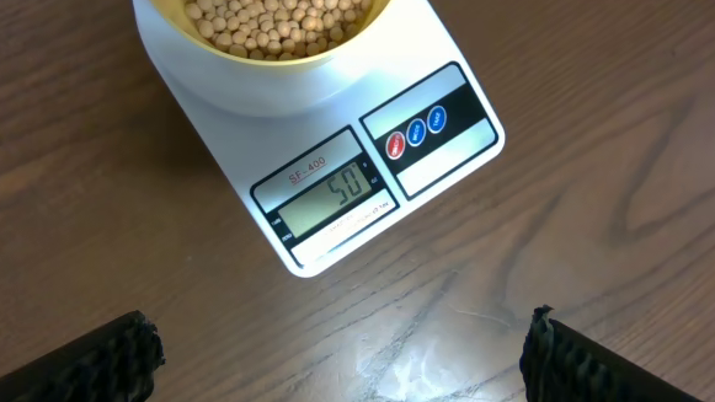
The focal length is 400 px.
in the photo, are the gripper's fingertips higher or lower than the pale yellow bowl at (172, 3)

The gripper's fingertips are lower in the photo.

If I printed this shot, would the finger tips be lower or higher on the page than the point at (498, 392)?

In the shot, the finger tips appear higher than the point at (498, 392).

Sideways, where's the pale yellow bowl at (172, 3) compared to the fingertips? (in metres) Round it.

It's 0.07 metres to the left.

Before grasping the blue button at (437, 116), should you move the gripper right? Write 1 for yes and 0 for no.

1

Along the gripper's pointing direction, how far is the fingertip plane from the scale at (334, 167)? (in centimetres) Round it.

The scale at (334, 167) is 14 centimetres ahead.

